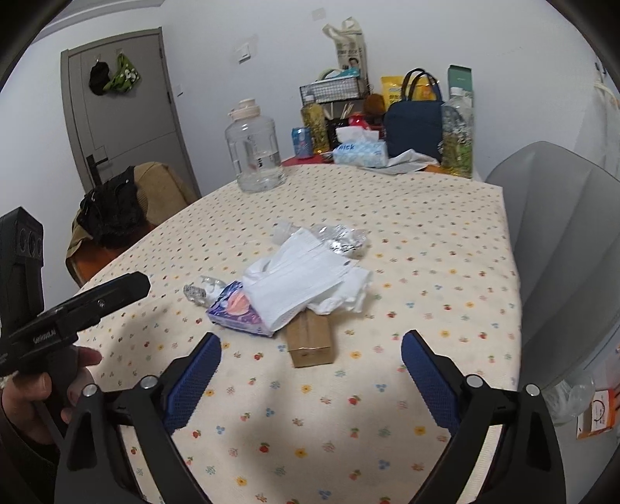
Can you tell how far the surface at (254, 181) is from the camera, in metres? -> 0.517m.
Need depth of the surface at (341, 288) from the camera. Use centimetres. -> 19.3cm.
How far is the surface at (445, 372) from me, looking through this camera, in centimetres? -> 7.3cm.
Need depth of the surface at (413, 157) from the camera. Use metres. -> 0.555m.
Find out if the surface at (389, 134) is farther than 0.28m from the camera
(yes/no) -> Yes.
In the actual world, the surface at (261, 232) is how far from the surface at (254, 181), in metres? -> 0.216m.
